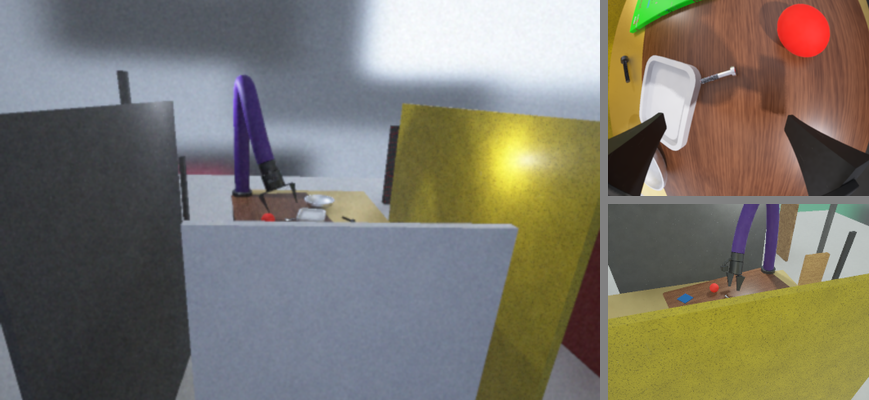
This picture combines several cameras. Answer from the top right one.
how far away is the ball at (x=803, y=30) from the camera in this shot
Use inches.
2.8 in
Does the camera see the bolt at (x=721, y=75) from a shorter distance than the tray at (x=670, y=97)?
Yes
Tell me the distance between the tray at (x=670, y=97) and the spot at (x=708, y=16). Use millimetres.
117 mm
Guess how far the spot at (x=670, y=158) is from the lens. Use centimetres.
17.3 cm
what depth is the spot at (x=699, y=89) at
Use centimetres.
14.4 cm
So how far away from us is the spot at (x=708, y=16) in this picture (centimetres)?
13.3 cm
